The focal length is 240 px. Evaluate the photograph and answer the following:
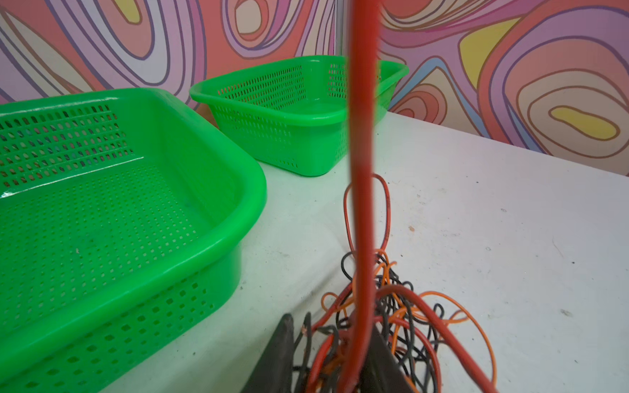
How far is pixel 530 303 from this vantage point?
0.196 meters

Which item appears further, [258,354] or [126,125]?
[126,125]

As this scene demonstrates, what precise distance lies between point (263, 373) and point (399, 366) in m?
0.038

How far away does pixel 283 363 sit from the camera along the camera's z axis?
0.241 ft

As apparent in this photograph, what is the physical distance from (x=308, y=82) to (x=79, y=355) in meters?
0.583

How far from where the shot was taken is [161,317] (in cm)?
14.9

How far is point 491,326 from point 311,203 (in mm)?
206

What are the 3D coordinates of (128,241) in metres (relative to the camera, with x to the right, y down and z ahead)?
(-0.192, 0.043, 0.257)

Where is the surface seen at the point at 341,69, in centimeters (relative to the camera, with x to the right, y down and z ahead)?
(6.6, -28.5, 56.6)

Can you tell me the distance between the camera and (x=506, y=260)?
0.230 m

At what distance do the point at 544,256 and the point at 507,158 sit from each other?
0.211 metres

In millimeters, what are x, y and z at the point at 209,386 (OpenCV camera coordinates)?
(-69, 117, 162)

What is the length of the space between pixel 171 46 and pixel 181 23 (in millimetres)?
39

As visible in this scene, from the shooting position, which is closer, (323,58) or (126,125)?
(126,125)

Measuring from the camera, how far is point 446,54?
49.0 centimetres

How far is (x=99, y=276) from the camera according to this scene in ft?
0.739

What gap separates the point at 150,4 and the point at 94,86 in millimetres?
140

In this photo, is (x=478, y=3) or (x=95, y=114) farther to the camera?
(x=478, y=3)

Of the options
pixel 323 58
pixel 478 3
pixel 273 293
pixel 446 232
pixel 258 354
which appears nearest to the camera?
pixel 258 354

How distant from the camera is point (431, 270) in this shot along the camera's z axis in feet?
0.734

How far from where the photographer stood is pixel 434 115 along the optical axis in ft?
1.836

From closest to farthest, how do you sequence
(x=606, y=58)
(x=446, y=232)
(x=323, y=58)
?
1. (x=446, y=232)
2. (x=606, y=58)
3. (x=323, y=58)

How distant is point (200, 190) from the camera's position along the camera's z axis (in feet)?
0.916
